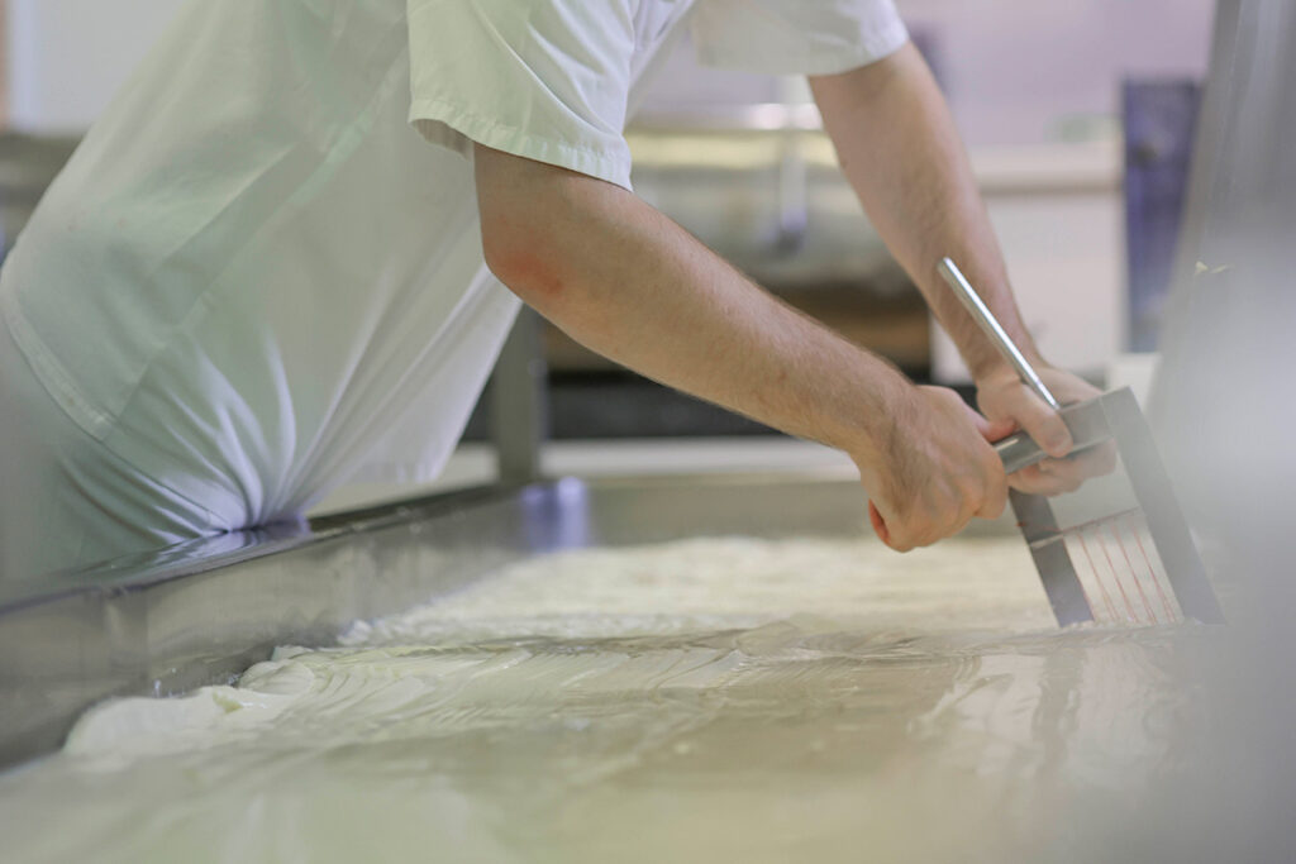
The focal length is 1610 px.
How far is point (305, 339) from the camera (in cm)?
99.3
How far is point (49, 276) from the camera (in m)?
0.980
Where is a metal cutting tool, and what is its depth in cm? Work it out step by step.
Position in the image: (1100, 518)
Edges: (948, 258), (1166, 624)
Span in the image = √((1166 - 948)² + (624 - 258)²) = 426 px
True span ≈ 26.0 cm
Depth = focal length × true span / span in the image = 1610 × 26.0 / 426 = 98.3 cm
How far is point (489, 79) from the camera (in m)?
0.830
